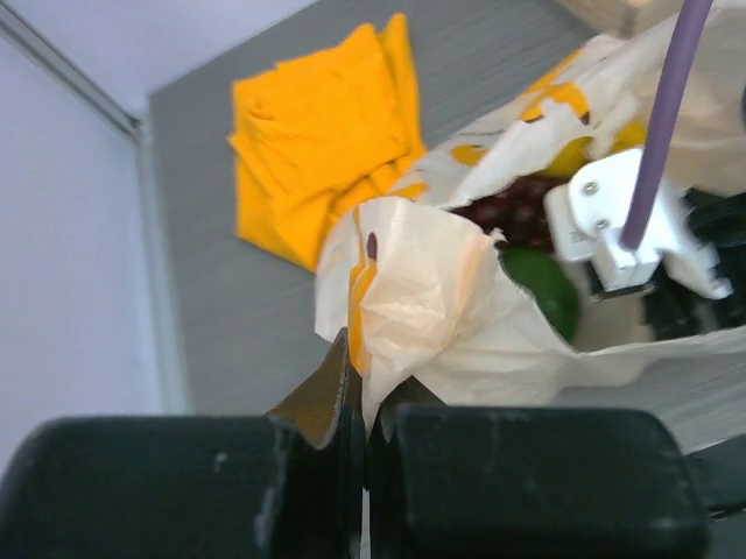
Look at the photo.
Would the gripper still be short of the orange cloth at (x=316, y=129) after advancing 0.2 metres in the direction it points? Yes or no?
Yes
Determine if the orange cloth is positioned left of the end effector. Yes or no?
Yes
